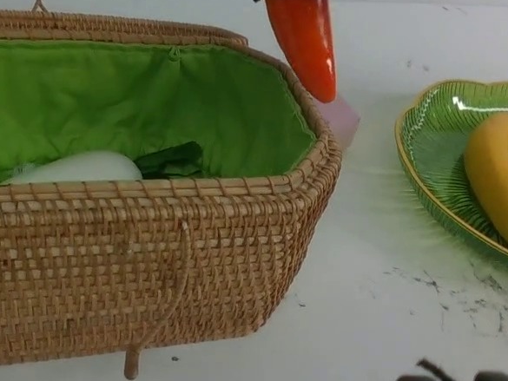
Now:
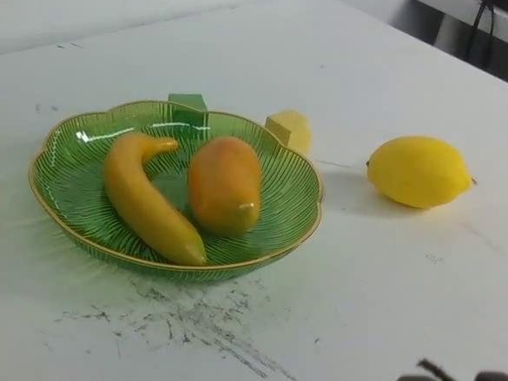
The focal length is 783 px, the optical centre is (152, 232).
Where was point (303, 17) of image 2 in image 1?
out of view
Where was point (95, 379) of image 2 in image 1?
[412, 341]
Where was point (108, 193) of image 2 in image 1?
[467, 167]
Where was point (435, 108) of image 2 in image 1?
out of view
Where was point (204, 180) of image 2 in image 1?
out of view
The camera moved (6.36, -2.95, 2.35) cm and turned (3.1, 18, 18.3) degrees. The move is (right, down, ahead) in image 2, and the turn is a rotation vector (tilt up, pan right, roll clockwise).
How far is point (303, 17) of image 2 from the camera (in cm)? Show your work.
Same point in image 1: out of view, so can't triangulate
Depth ≈ 110.5 cm
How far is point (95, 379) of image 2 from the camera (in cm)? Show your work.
Same point in image 1: (412, 341)
Lens distortion: small
Corrected for the turn = (412, 341) rotated by (-3.1, -18, -18.3) degrees = (188, 332)
Shift in x = 188 − 95 = 93 px
Pixels from centre = 188 − 152 = 36 px
Depth = (focal length × move right − pixels from centre × move ahead) / shift = (783 × 6.36 − 36 × 2.35) / 93 = (4979.88 − 84.6) / 93 = 4895.28 / 93 = 52.6 cm
